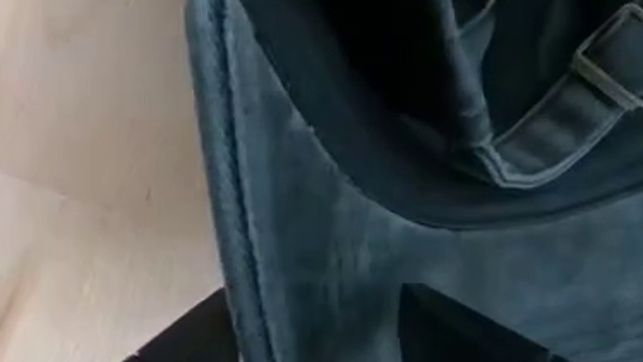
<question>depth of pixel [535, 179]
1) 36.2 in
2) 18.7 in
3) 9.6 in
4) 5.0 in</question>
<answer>4</answer>
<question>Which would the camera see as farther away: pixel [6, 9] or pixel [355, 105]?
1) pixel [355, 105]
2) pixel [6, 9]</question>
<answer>2</answer>
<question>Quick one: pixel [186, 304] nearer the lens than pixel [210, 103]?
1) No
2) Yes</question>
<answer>1</answer>
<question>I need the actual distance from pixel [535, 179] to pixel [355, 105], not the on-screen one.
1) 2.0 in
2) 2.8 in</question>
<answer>1</answer>
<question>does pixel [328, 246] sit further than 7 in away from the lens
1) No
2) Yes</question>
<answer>1</answer>
